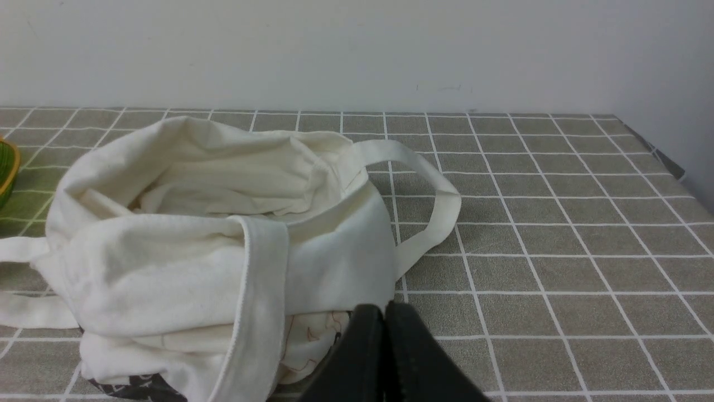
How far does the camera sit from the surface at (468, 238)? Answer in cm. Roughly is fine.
41
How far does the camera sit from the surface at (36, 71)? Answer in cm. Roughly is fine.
54
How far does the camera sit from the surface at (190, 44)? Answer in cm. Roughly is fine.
52
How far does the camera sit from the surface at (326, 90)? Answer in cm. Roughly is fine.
57
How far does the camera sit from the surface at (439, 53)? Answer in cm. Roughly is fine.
54
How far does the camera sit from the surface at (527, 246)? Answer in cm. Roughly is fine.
41
